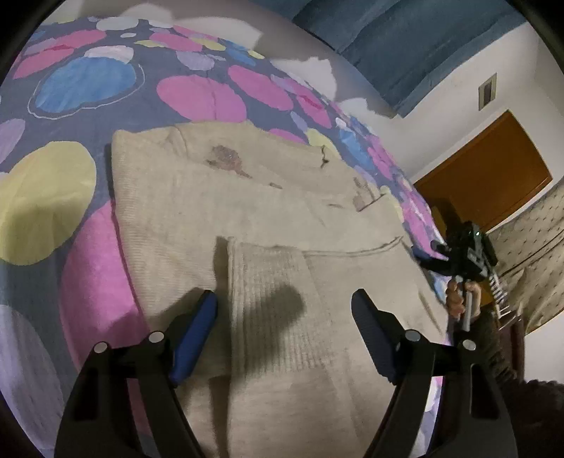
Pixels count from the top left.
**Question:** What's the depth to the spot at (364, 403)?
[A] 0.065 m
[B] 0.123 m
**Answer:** [B]

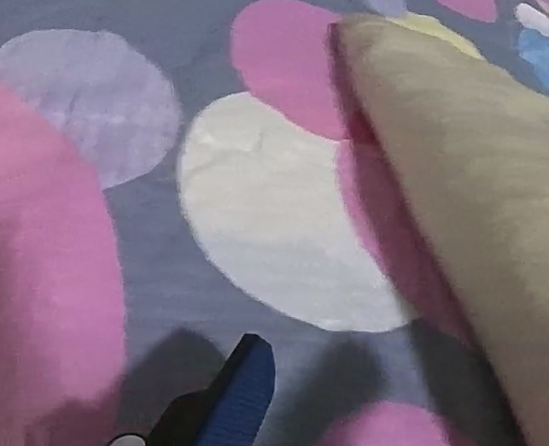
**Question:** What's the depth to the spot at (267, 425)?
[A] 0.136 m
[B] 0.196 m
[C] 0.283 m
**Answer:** [A]

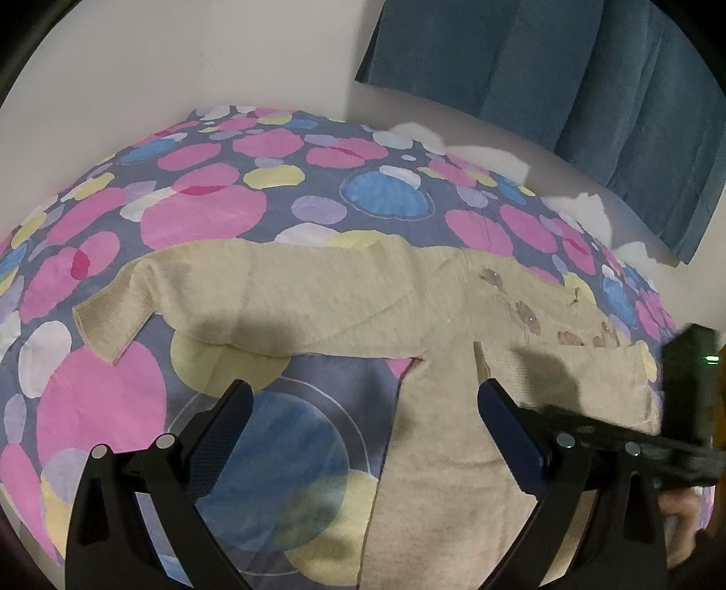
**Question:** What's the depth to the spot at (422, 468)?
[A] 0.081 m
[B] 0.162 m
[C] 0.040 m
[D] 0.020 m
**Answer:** [B]

